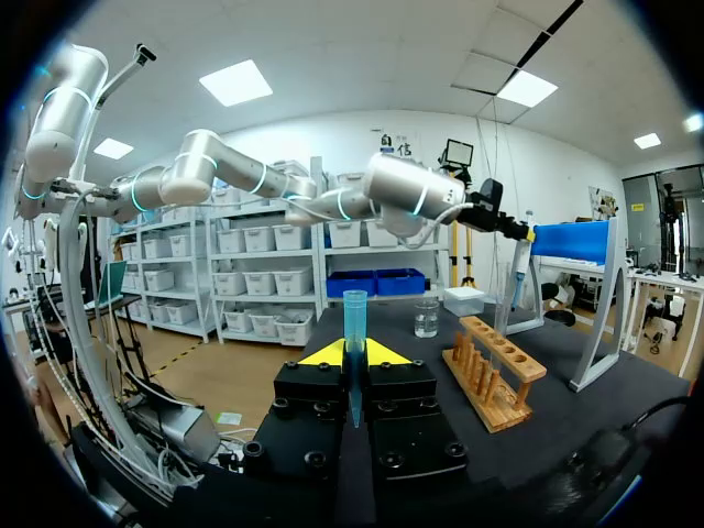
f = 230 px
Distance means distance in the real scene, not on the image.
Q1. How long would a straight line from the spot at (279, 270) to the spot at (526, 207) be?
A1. 321.8 centimeters

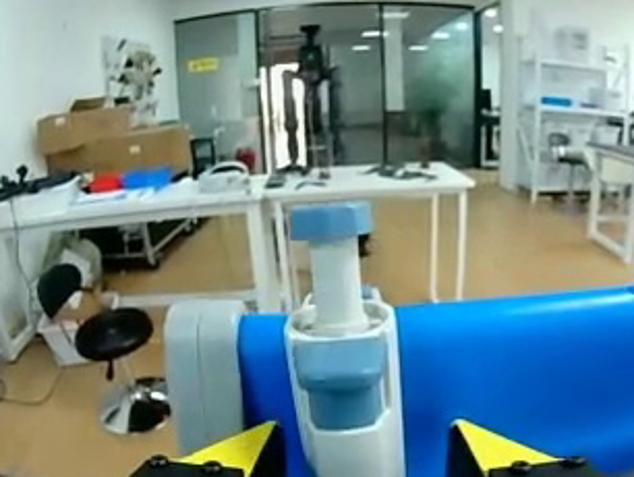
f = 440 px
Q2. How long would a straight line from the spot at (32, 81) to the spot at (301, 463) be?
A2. 333.8 centimeters

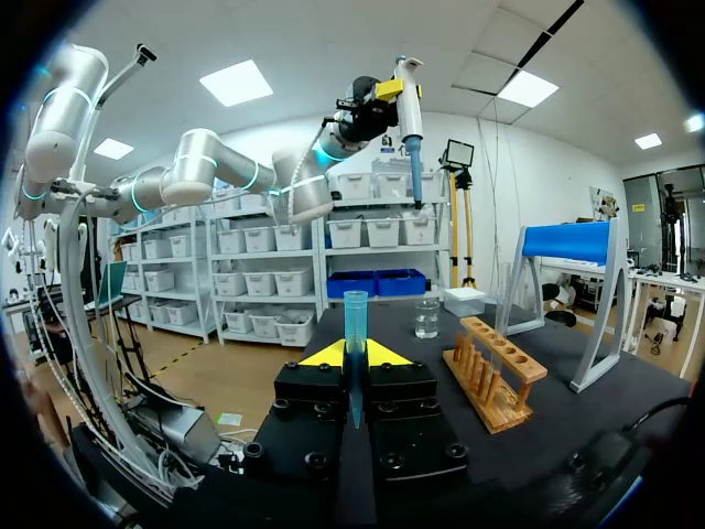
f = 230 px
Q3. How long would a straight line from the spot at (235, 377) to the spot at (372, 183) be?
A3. 201.5 centimeters

